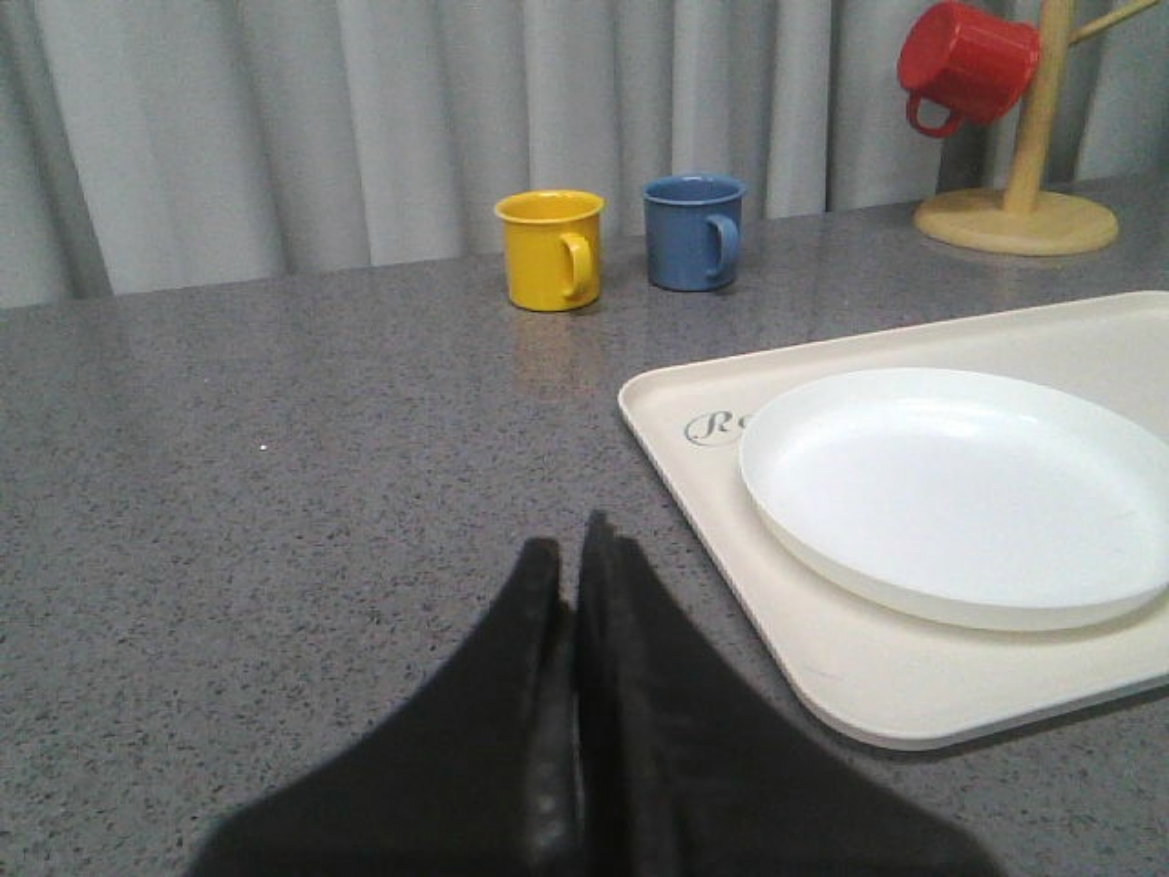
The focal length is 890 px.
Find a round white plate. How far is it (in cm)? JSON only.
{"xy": [959, 497], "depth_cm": 40.2}
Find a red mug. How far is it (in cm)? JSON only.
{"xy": [968, 59], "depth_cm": 63.6}
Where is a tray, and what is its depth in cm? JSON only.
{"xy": [895, 680], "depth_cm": 31.1}
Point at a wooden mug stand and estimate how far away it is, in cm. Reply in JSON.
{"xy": [1025, 220], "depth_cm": 72.6}
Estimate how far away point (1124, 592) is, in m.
0.322
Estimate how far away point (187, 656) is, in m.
0.340
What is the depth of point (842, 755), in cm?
28.4
